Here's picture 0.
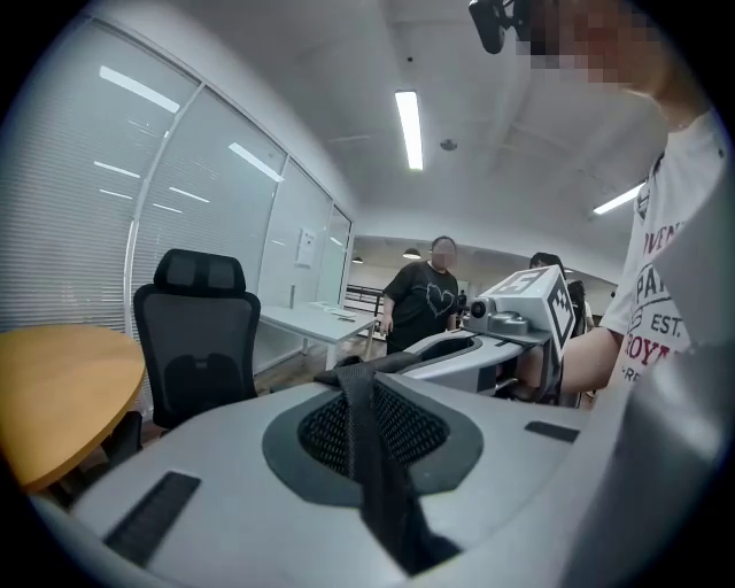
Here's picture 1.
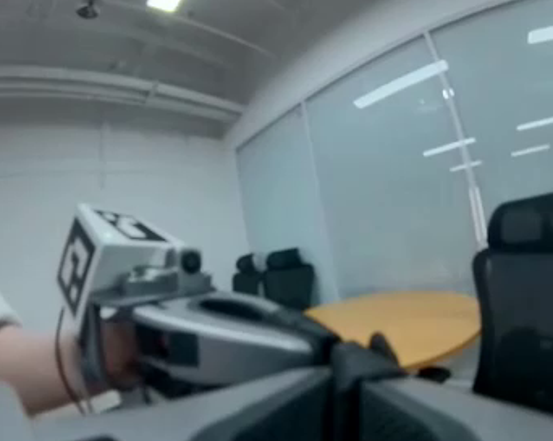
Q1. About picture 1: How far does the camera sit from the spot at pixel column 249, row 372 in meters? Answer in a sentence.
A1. The range from the camera to the spot at pixel column 249, row 372 is 0.11 metres.

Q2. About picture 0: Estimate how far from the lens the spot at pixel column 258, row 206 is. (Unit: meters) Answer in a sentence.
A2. The camera sees the spot at pixel column 258, row 206 at a depth of 1.33 metres.

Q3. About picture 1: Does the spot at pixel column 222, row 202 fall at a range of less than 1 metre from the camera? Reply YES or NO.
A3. NO

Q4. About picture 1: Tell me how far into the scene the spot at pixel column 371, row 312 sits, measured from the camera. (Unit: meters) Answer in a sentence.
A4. Relative to the camera, the spot at pixel column 371, row 312 sits at a depth of 1.11 metres.

